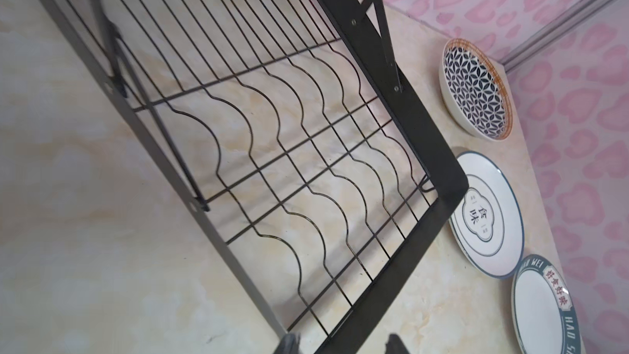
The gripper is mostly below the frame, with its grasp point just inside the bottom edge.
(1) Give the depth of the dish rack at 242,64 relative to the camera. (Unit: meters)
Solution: 0.277 m
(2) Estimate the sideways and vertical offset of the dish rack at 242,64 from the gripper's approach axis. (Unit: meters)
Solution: 0.105 m left, then 0.084 m up
